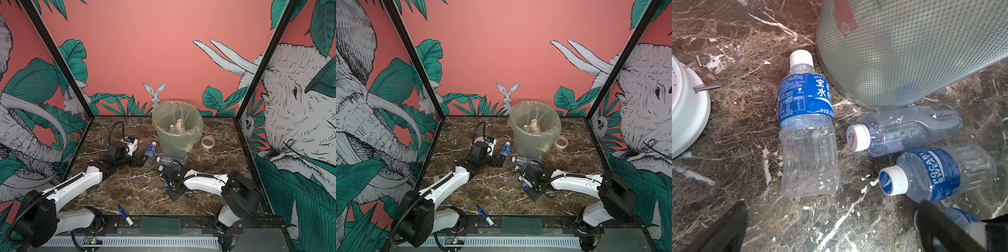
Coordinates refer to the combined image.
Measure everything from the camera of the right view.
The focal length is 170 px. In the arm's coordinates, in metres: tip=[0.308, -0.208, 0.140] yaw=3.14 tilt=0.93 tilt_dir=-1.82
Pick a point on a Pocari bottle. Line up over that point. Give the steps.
Pocari bottle: pixel (936, 172)
Where the gripper would land: (795, 203)
Error right in the image ≈ 0.154 m
Error up in the image ≈ 0.029 m
Image right, in the arm's axes = (cos(yaw), sin(yaw)) = (cos(3.14), sin(3.14)) = (-1.000, 0.002)
Image up, in the arm's axes = (-sin(yaw), cos(yaw)) = (-0.002, -1.000)
Move = error right × image right + error up × image up = 0.154 × (-1.000, 0.002) + 0.029 × (-0.002, -1.000) = (-0.154, -0.029) m
Target = tip + move = (0.308, -0.208) + (-0.154, -0.029) = (0.154, -0.237) m
Distance to move = √((-0.154)² + (-0.029)²) = 0.157 m
Lined up to begin with (within 0.02 m)? 0.157 ≥ 0.02, so no
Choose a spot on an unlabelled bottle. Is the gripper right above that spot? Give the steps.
Unlabelled bottle: pixel (905, 130)
Where the gripper would land: (795, 203)
Error right in the image ≈ 0.127 m
Error up in the image ≈ 0.078 m
Image right, in the arm's axes = (cos(yaw), sin(yaw)) = (cos(3.14), sin(3.14)) = (-1.000, 0.002)
Image up, in the arm's axes = (-sin(yaw), cos(yaw)) = (-0.002, -1.000)
Move = error right × image right + error up × image up = 0.127 × (-1.000, 0.002) + 0.078 × (-0.002, -1.000) = (-0.127, -0.078) m
Target = tip + move = (0.308, -0.208) + (-0.127, -0.078) = (0.181, -0.286) m
Distance to move = √((-0.127)² + (-0.078)²) = 0.149 m
Lined up (within 0.02 m)? 0.149 ≥ 0.02, so no
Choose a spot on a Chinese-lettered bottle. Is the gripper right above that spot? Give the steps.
Chinese-lettered bottle: pixel (807, 124)
Where the gripper would land: (795, 203)
Error right in the image ≈ -0.002 m
Error up in the image ≈ 0.070 m
Image right, in the arm's axes = (cos(yaw), sin(yaw)) = (cos(3.14), sin(3.14)) = (-1.000, 0.002)
Image up, in the arm's axes = (-sin(yaw), cos(yaw)) = (-0.002, -1.000)
Move = error right × image right + error up × image up = -0.002 × (-1.000, 0.002) + 0.070 × (-0.002, -1.000) = (0.002, -0.070) m
Target = tip + move = (0.308, -0.208) + (0.002, -0.070) = (0.310, -0.278) m
Distance to move = √(0.002² + (-0.070)²) = 0.070 m
Lined up (within 0.02 m)? 0.070 ≥ 0.02, so no
